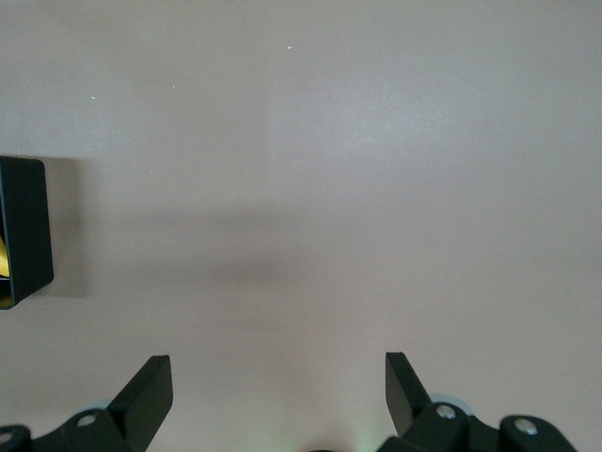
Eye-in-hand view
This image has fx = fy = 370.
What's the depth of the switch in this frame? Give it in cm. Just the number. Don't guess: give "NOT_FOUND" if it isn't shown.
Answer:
NOT_FOUND
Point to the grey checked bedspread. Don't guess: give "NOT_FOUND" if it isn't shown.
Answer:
NOT_FOUND
